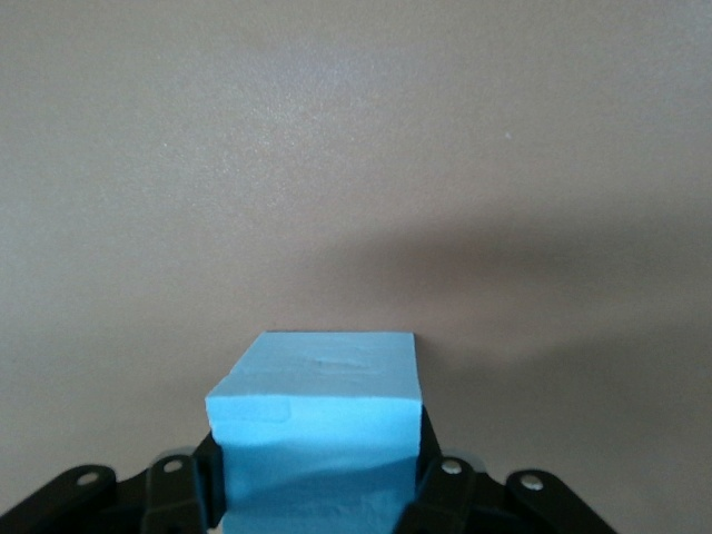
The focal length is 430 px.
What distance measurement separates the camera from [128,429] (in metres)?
0.192

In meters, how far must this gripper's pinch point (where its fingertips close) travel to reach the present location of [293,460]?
0.041

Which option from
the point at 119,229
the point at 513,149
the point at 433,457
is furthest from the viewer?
the point at 119,229

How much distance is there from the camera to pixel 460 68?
6.08 inches

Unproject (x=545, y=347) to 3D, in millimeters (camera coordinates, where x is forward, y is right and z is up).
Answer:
(168, 73, -31)

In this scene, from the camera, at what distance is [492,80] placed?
0.505 ft

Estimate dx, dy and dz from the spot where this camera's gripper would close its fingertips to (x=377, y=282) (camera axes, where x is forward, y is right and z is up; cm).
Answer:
(0.7, 1.8, 5.5)

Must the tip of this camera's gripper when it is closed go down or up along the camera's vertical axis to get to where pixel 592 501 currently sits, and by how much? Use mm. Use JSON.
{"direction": "down", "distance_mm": 36}

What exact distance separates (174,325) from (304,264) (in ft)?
0.207

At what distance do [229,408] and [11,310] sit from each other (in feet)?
0.448

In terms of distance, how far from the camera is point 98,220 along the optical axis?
0.178 metres

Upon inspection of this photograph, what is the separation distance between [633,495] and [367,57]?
20.3 centimetres

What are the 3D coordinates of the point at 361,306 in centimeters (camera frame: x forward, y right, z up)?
(17.3, 0.1, -1.5)

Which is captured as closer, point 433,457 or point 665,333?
point 433,457

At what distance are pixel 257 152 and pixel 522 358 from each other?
0.132 metres

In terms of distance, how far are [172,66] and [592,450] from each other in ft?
0.739

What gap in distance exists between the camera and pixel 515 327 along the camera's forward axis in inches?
6.61

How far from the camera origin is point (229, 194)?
17.1 cm

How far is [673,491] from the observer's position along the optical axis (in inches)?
6.77

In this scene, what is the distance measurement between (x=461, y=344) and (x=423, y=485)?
7.4cm

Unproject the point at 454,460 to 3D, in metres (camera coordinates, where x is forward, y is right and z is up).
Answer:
(0.118, 0.026, -0.053)

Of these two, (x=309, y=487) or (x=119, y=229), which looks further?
(x=119, y=229)

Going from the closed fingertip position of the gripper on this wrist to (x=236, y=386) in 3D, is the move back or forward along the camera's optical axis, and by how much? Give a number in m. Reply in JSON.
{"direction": "back", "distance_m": 0.039}

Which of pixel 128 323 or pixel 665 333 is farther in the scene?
pixel 128 323

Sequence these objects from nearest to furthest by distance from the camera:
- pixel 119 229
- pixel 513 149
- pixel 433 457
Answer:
pixel 433 457 < pixel 513 149 < pixel 119 229

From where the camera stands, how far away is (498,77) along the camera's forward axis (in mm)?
154

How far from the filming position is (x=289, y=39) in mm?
159
